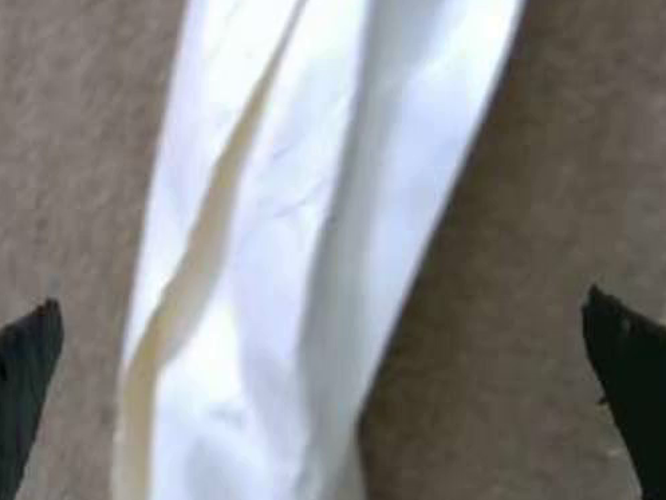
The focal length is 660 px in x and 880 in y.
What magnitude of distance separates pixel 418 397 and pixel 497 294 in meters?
0.028

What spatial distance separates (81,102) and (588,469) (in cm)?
18.0

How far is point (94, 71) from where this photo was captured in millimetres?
220

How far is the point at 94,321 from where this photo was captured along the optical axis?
0.711ft

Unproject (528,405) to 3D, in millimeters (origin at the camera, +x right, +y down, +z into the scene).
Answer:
(48, 29, 163)

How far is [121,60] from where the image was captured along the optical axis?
0.708 ft

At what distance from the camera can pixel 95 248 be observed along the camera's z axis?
217 mm

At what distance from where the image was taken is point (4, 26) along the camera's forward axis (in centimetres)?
23.9

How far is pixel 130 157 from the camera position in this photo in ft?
0.696

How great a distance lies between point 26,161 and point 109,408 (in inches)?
3.04

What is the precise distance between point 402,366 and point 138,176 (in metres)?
0.099

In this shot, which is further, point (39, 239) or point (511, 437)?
point (39, 239)

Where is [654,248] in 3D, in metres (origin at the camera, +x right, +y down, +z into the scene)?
(0.073, 0.000, 0.156)

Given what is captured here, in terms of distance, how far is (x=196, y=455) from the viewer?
126mm

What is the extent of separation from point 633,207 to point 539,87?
3.1cm

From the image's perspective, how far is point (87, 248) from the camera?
0.718ft

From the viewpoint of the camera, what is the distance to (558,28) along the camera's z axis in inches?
6.51

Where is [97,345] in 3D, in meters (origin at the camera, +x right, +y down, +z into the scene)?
(-0.082, 0.025, 0.216)

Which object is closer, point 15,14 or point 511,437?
point 511,437
